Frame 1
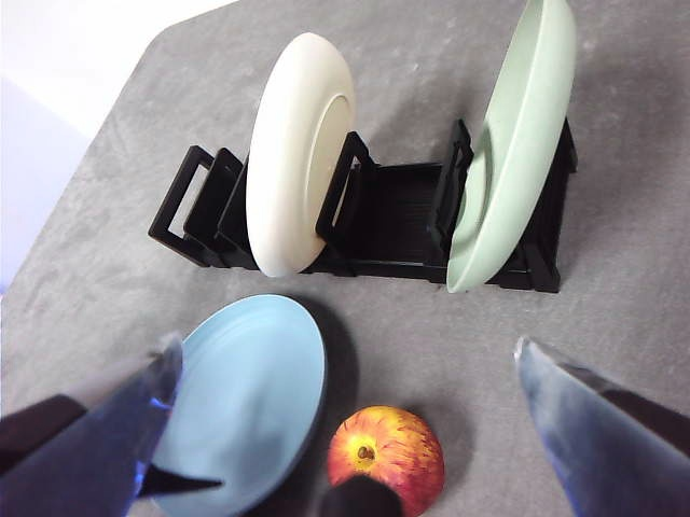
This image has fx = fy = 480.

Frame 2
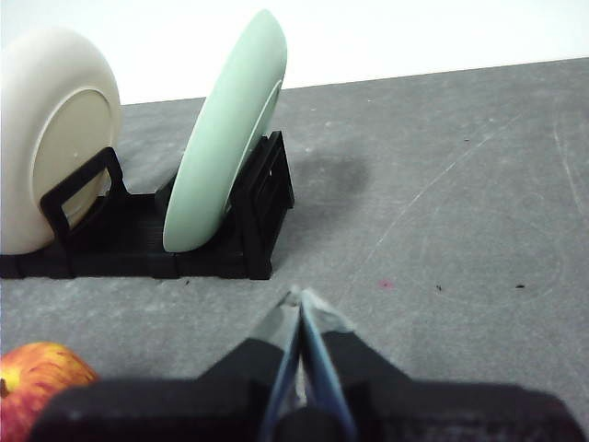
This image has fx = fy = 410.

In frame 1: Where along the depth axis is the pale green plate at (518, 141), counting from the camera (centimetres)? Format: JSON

{"result_cm": 22.9}

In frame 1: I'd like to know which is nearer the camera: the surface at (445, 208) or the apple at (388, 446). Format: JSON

{"result": "apple at (388, 446)"}

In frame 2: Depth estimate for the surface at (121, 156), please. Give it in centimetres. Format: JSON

{"result_cm": 59.8}

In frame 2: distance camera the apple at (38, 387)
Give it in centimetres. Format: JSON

{"result_cm": 19.1}

